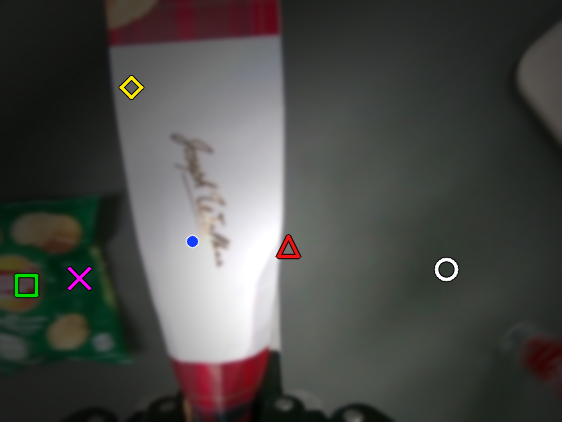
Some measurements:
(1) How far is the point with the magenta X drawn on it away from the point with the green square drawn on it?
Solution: The real-world distance between the point with the magenta X drawn on it and the point with the green square drawn on it is approximately 5.2 centimeters.
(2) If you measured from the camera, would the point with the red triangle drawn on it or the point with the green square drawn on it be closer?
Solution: Between the point with the red triangle drawn on it and the point with the green square drawn on it, the one that comes first in depth is the point with the green square drawn on it.
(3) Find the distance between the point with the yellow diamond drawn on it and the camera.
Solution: In this image, the depth of the point with the yellow diamond drawn on it is roughly 8.7 centimeters.
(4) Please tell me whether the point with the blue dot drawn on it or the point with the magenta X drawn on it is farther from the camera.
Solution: Between the point with the magenta X drawn on it and the point with the blue dot drawn on it, the one that lies farther from the camera is the point with the magenta X drawn on it.
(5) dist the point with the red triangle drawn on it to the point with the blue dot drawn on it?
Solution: The distance from the point with the red triangle drawn on it to the point with the blue dot drawn on it is 40.9 centimeters.
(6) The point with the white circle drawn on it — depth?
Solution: The scene depth at the point with the white circle drawn on it is 50.8 centimeters.
